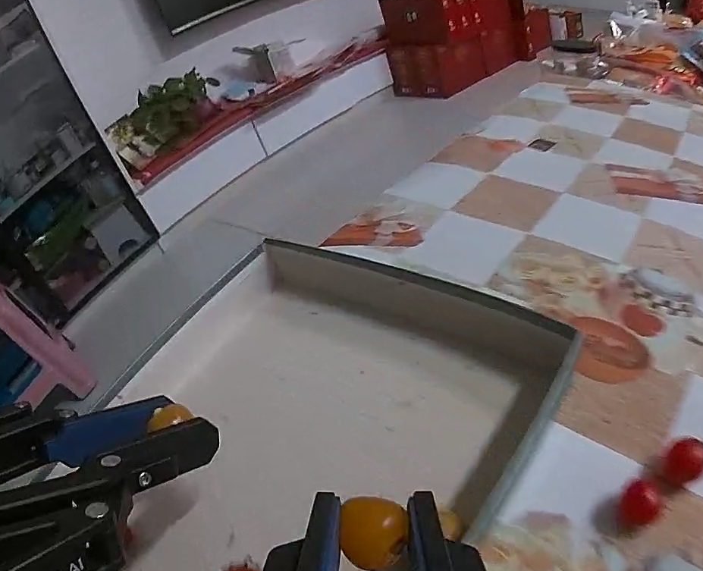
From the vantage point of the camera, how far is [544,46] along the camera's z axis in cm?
257.6

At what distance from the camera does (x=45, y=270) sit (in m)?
1.40

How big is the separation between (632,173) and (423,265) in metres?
0.21

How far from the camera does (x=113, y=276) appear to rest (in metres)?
1.60

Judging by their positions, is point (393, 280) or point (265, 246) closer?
point (393, 280)

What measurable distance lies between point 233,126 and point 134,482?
72.17 inches

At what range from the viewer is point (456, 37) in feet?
6.59

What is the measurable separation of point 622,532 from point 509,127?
395 millimetres

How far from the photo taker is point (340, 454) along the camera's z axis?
205 mm

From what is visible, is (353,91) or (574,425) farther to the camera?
(353,91)

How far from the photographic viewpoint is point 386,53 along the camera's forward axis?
2.18 metres

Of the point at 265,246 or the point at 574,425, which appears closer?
the point at 574,425

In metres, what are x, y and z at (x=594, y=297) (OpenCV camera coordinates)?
(0.138, 0.001, 0.243)

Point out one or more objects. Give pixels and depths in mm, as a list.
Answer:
- orange-yellow tomato [373, 531]: 102 mm

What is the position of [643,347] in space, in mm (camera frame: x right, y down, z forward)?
(152, 25, 208)

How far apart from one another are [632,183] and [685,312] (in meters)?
0.15

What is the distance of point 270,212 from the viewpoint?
64.25 inches

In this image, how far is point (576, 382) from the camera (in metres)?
0.20
